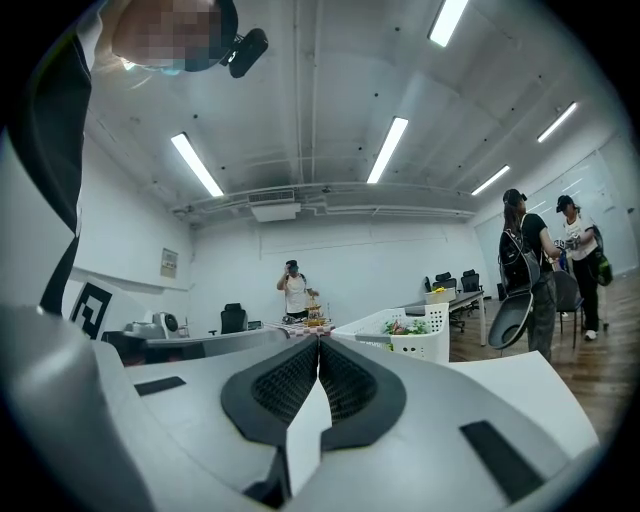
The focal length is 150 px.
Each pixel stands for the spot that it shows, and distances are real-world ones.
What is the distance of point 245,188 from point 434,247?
5003 millimetres

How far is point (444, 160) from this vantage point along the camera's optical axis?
2725 mm

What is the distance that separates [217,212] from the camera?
10.543 ft

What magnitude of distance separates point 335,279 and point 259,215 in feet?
6.91

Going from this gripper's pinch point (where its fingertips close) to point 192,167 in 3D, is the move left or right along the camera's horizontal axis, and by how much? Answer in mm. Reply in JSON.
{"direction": "left", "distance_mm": 1678}

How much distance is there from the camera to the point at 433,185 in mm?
3721

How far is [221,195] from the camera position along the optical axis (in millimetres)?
2134

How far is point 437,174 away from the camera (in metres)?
3.24

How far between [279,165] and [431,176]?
4003 mm

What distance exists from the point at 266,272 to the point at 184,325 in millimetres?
2129

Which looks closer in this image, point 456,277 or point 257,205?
point 257,205

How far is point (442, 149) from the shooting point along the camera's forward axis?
2417 millimetres

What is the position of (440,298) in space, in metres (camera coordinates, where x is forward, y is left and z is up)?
(1.453, -1.404, -0.450)

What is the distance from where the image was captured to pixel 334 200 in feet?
10.97

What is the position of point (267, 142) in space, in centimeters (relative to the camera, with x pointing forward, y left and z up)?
(202.6, 84.8, 191.2)

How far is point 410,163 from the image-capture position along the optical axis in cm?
294.3

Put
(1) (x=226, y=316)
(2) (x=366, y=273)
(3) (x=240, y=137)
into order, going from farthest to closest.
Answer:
(2) (x=366, y=273), (1) (x=226, y=316), (3) (x=240, y=137)

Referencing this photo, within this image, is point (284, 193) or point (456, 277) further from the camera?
point (456, 277)

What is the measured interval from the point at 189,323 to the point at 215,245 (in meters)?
1.90

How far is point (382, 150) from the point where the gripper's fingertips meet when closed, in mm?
2384

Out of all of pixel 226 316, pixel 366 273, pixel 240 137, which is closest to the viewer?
pixel 240 137

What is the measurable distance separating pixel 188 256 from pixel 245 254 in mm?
1470

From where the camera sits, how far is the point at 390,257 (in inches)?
134.87

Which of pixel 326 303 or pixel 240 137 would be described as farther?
pixel 326 303

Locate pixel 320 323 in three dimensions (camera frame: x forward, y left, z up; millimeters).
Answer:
(1609, -10, -711)

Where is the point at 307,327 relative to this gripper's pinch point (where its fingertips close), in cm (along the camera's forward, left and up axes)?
(143.0, 12.2, -67.3)

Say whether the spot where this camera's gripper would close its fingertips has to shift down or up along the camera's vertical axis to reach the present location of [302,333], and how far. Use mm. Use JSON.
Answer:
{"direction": "down", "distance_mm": 683}
